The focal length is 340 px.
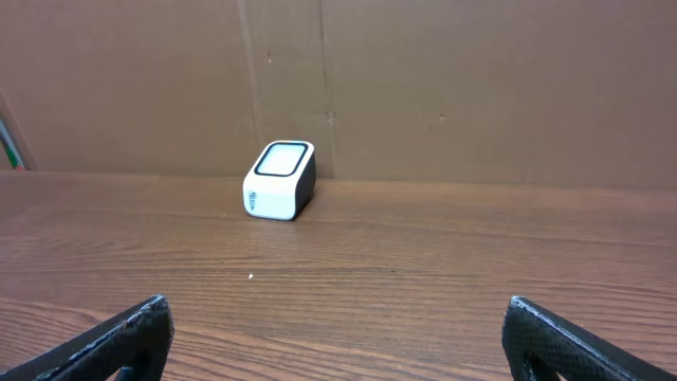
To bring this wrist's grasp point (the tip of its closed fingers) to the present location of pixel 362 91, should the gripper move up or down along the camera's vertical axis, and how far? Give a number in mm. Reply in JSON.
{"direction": "up", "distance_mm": 203}

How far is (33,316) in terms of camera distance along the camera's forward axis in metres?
0.374

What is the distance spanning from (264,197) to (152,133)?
14.94 inches

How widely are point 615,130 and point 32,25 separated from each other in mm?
1096

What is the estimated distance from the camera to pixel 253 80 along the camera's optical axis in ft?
2.070

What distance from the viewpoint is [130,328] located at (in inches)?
3.03

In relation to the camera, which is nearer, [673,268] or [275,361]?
[275,361]

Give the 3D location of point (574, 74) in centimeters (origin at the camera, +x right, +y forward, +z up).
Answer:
(35.5, 50.3, 16.9)

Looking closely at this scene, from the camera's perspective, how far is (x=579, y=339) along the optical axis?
0.222 feet

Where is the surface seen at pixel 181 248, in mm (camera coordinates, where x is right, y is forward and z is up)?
(-216, 479, -83)

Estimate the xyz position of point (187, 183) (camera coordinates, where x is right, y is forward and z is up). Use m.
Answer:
(-0.300, 0.696, 0.011)

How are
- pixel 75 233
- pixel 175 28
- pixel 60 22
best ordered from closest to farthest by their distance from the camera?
pixel 75 233
pixel 175 28
pixel 60 22

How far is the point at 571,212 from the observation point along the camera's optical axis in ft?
1.606

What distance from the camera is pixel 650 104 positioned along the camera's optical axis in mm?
496

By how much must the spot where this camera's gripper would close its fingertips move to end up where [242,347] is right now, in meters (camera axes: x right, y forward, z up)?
(-0.086, 0.224, -0.113)

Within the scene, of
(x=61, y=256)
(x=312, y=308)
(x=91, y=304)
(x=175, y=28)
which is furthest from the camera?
(x=175, y=28)

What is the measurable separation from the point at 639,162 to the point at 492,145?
0.715 ft

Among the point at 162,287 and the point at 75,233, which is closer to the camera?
the point at 162,287

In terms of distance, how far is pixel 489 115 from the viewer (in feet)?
1.826

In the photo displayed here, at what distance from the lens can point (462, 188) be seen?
585mm

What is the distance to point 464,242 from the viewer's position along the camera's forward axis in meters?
0.445

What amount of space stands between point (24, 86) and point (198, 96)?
45.0 centimetres

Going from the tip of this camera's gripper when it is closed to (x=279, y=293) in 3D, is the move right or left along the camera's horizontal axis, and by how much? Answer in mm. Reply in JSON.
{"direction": "left", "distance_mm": 62}

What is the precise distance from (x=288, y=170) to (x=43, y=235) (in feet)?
1.325

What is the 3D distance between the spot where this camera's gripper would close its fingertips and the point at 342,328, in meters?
0.258

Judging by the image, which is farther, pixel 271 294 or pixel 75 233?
pixel 75 233

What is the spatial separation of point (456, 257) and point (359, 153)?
0.286 meters
